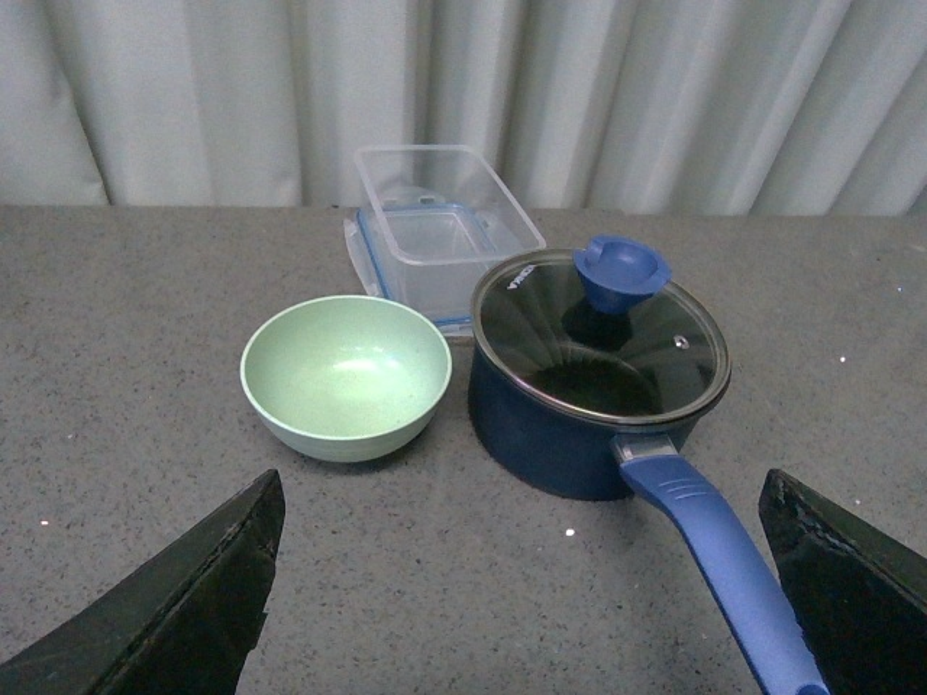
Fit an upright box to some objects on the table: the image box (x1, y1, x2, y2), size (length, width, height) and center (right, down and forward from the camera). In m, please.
light green bowl: [240, 295, 452, 462]; [0.131, 0.127, 0.057]; [-0.078, 0.030, 0.391] m

